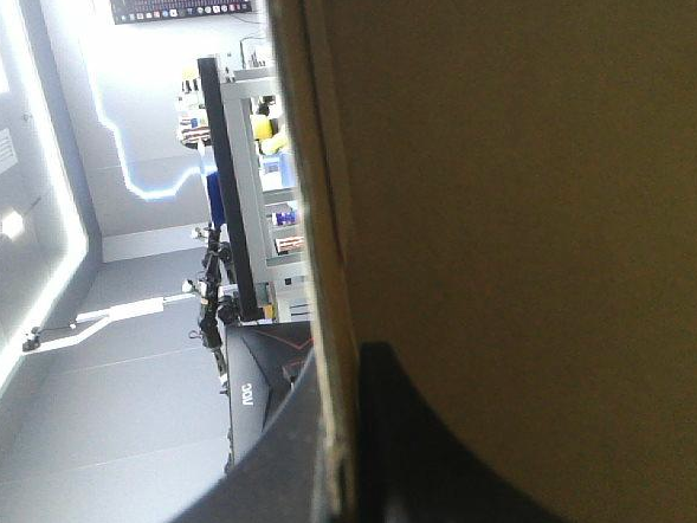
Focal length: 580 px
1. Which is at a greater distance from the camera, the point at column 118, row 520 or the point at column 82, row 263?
point at column 82, row 263
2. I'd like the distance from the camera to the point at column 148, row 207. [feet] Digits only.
14.9
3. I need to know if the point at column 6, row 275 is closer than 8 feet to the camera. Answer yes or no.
no
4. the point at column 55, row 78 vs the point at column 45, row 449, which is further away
point at column 55, row 78
